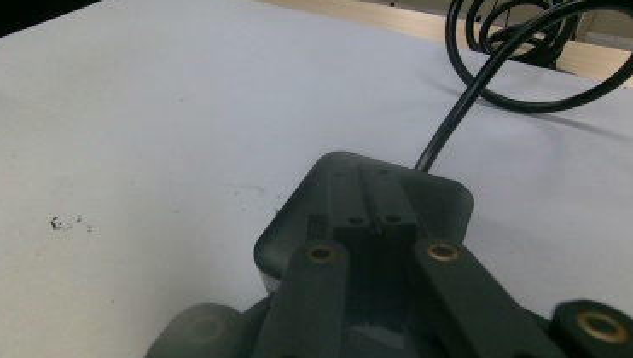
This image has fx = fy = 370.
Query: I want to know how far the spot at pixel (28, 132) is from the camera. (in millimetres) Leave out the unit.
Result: 288
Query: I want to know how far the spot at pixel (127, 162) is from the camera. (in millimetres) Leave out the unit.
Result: 248
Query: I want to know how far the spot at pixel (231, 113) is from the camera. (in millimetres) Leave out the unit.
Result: 276
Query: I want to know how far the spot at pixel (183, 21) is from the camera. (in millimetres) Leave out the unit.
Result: 415
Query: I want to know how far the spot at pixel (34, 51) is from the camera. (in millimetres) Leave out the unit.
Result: 399
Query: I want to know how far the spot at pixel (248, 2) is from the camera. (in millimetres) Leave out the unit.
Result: 433
